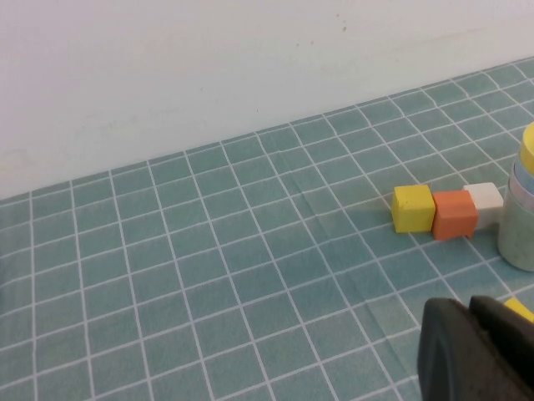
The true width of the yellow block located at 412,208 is 0.042m.
